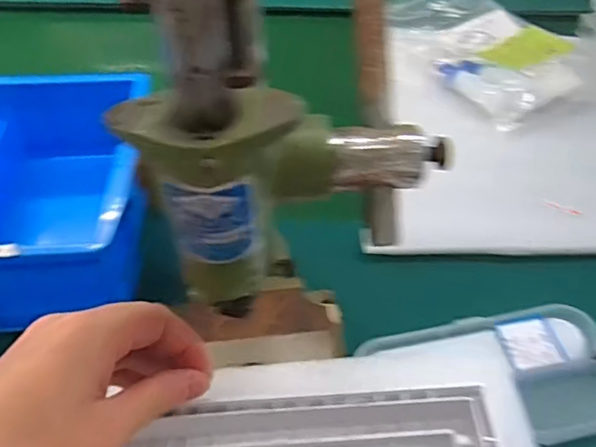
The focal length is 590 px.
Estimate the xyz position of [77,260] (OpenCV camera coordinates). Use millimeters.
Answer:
(-138, 22, 385)

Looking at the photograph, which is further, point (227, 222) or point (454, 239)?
point (454, 239)

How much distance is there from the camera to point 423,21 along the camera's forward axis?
707 millimetres

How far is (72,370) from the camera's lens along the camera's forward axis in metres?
0.260

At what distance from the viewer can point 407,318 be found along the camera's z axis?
449 millimetres

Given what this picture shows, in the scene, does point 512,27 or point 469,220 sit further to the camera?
point 512,27

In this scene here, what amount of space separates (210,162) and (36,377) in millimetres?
122

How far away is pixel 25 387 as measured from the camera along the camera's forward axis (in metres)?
0.250

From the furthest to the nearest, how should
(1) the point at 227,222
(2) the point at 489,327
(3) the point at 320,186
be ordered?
(2) the point at 489,327, (3) the point at 320,186, (1) the point at 227,222

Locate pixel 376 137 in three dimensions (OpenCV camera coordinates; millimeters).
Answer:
(35, -38, 255)

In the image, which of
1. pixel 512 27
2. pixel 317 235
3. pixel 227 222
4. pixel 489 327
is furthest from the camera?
pixel 512 27

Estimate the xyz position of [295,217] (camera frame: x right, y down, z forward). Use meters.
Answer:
(-0.001, -0.006, 0.469)

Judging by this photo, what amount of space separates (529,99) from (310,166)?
0.386m

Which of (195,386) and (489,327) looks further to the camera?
(489,327)

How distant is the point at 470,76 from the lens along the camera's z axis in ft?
1.959

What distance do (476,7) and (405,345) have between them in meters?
0.488

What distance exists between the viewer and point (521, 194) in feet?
1.626

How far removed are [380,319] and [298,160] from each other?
0.767 ft

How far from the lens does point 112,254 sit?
39.4cm

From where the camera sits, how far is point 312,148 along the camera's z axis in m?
0.248

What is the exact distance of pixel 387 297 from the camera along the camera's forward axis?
459mm

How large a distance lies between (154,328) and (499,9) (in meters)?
0.602

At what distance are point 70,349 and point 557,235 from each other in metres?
0.366
